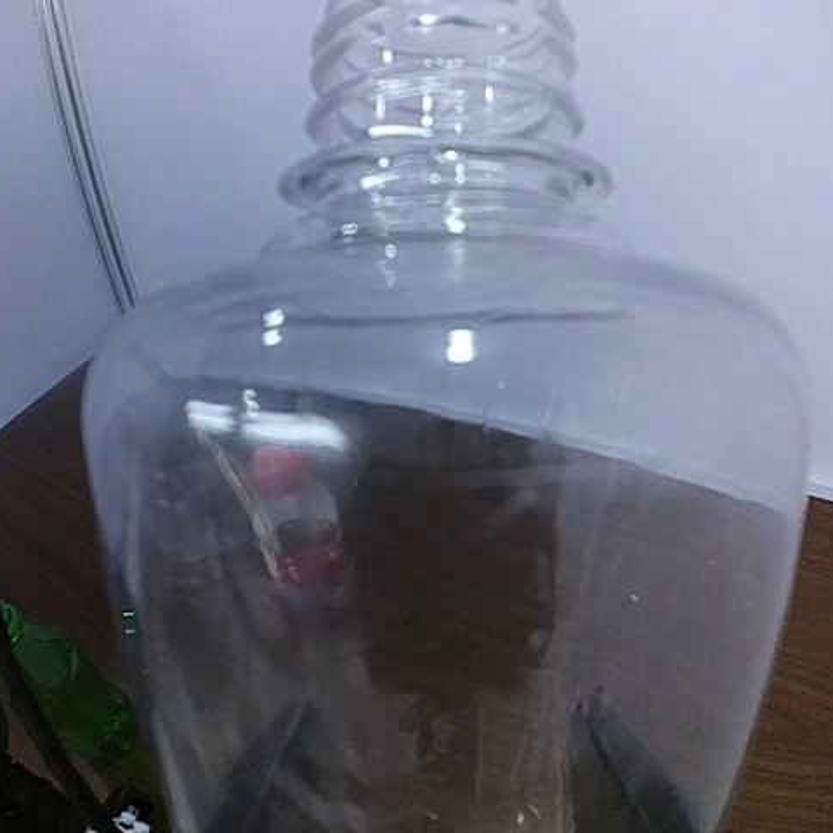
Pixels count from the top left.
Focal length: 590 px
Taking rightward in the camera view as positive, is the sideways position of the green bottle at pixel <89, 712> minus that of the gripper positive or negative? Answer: negative
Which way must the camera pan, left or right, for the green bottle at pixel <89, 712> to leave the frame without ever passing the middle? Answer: right
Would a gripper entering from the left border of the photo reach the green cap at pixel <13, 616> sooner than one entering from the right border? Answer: yes
